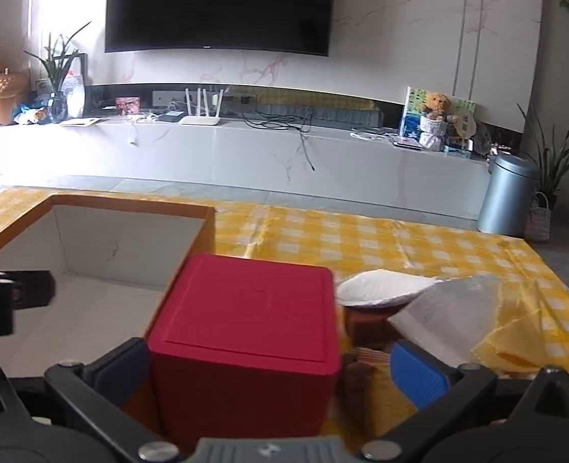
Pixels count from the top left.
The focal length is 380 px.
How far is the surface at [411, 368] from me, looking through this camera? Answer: 11.3 cm.
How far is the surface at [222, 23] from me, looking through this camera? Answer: 168.5 cm.
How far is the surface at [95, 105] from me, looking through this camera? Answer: 203.5 cm.
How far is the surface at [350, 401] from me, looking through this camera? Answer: 30.0 cm.
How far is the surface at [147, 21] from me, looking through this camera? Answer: 169.1 cm.
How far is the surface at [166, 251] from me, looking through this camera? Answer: 42.3 cm.
